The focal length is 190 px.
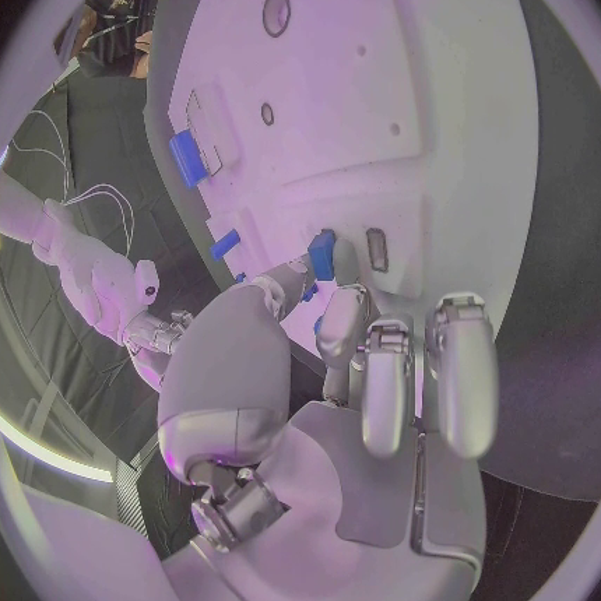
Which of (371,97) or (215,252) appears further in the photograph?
(215,252)

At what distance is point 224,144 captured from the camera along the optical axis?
14.2 centimetres

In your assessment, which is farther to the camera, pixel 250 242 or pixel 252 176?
pixel 250 242

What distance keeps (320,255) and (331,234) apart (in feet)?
0.051

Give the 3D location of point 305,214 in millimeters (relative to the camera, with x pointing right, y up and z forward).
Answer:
(3, 50, 133)

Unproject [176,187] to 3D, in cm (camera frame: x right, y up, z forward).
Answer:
(-32.3, 22.8, 40.6)

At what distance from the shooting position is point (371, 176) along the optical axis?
8.8 cm

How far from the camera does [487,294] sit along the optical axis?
0.231 feet

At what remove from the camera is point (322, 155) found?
9.3cm

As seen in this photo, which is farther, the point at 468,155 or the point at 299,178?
the point at 299,178

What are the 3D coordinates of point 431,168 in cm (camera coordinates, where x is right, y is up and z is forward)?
(5.7, 4.7, 6.4)

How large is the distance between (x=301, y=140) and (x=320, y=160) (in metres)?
0.016

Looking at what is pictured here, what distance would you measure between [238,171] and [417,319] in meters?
0.193

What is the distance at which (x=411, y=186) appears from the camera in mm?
75

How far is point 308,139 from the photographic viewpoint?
0.093 m

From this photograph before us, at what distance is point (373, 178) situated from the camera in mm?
87

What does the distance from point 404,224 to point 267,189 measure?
117 mm

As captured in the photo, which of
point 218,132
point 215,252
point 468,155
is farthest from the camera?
point 215,252

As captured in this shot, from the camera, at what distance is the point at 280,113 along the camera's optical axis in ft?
0.311

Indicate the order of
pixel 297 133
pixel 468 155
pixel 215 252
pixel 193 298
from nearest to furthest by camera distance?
1. pixel 468 155
2. pixel 297 133
3. pixel 215 252
4. pixel 193 298

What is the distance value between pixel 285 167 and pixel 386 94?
0.254 feet

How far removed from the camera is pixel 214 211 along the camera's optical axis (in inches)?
11.10

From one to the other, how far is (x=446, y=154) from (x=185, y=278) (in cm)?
124.5
